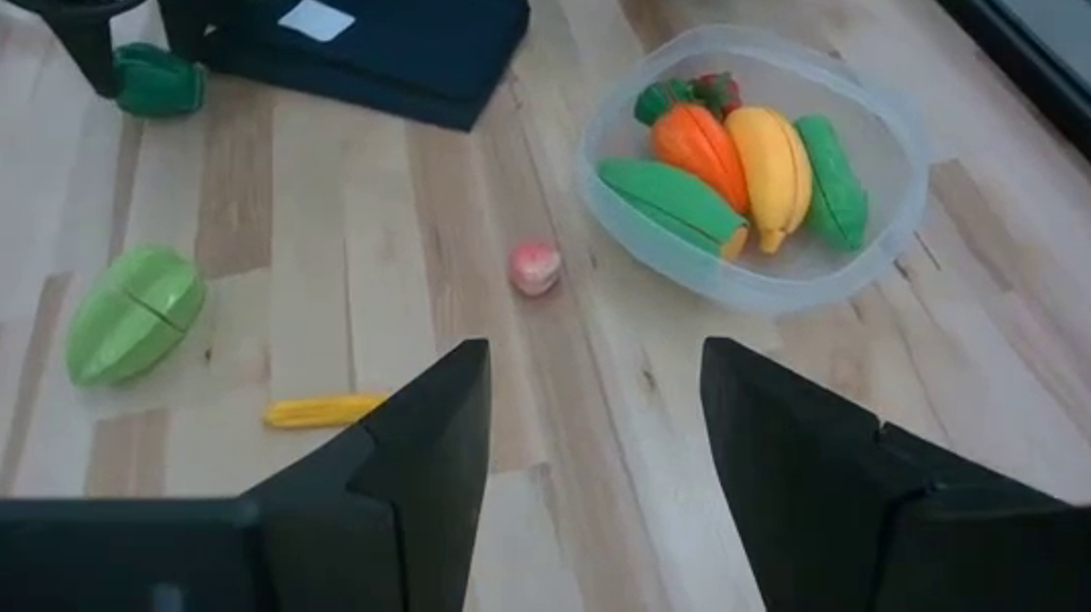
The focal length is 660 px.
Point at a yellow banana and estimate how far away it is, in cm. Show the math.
Pixel: (774, 171)
Edge pixels: (747, 183), (808, 166)
Span in pixels = sqrt((808 - 747)^2 + (183 - 166)^2) = 63 px
Actual span: about 3.4 cm
Depth = focal length * actual span / span in pixels = 660 * 3.4 / 63 = 35.6 cm
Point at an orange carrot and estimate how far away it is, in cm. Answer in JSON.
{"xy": [699, 145], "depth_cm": 36.5}
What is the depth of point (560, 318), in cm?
35.6
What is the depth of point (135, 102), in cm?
43.9
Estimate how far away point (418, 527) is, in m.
0.065
